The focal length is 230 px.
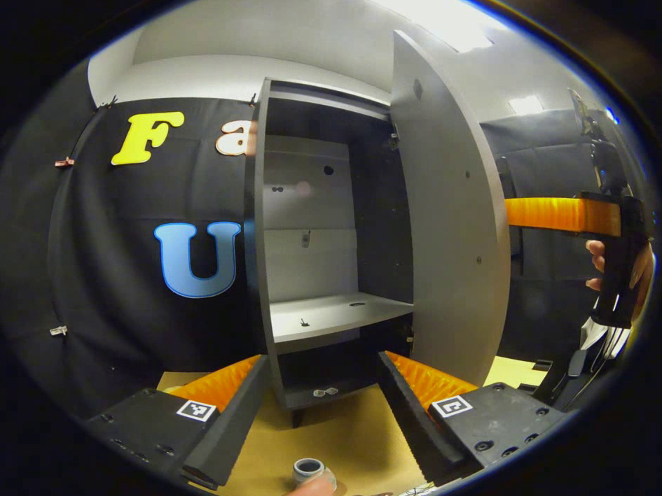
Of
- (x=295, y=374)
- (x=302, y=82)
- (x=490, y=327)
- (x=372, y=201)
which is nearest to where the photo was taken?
(x=490, y=327)

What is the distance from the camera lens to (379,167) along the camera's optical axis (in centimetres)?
63.0

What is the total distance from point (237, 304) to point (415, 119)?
0.898 meters

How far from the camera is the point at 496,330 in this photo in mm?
316

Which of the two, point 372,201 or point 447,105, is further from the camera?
point 372,201

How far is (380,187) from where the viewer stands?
637 millimetres

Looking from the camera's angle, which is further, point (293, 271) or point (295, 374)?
point (293, 271)

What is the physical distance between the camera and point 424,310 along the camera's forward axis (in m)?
0.487

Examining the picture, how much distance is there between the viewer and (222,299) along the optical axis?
0.743 m

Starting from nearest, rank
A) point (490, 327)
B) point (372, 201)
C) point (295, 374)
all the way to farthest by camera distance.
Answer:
point (490, 327), point (295, 374), point (372, 201)

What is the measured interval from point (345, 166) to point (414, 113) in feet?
1.224

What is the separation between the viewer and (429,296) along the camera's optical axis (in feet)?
1.555

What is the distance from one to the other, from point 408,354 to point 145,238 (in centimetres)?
95.8

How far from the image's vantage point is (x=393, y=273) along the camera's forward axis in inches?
23.80

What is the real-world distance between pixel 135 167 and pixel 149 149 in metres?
0.106

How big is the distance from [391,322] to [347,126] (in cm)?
68.2

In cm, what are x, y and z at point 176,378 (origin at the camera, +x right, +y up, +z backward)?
(-57.8, -56.8, -55.6)

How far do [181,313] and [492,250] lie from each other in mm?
938

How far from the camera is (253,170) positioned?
36.4 centimetres

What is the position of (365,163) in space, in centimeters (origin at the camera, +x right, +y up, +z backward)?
(11.8, 32.1, -69.5)

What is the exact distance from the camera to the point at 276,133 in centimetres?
65.1

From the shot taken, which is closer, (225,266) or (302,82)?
(302,82)

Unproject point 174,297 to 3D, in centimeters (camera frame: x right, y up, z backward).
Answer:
(-56.1, -20.4, -64.8)
